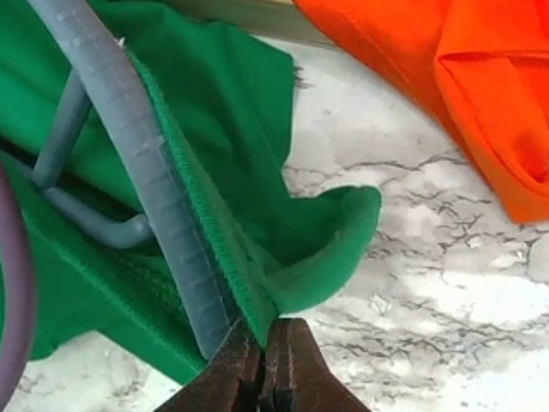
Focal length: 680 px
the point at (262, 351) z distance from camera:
4.7 in
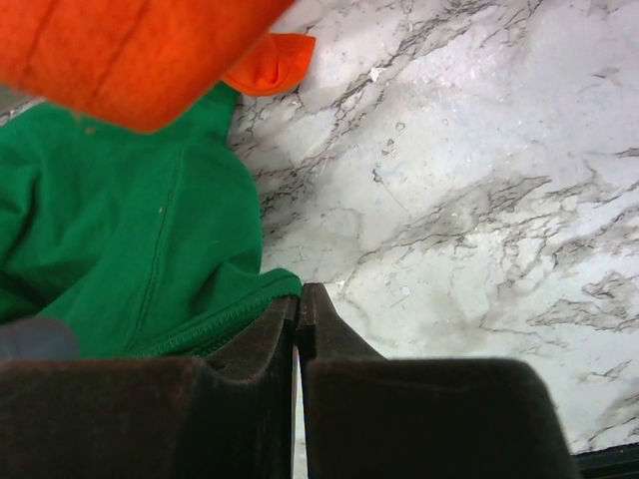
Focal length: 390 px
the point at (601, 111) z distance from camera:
9.3 in
